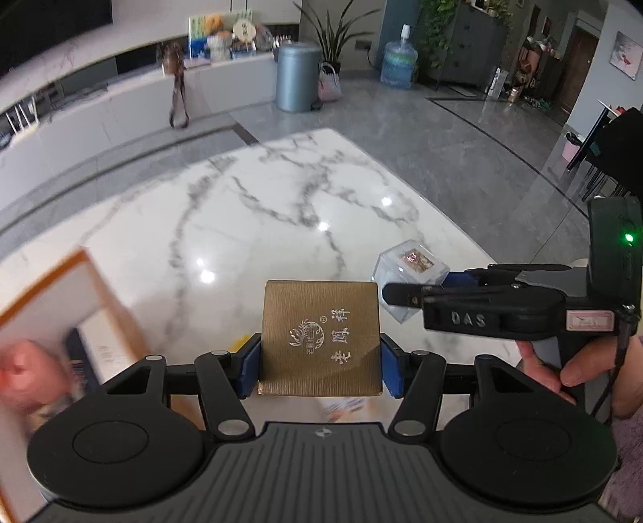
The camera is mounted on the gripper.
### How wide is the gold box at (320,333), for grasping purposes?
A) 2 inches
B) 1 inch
A

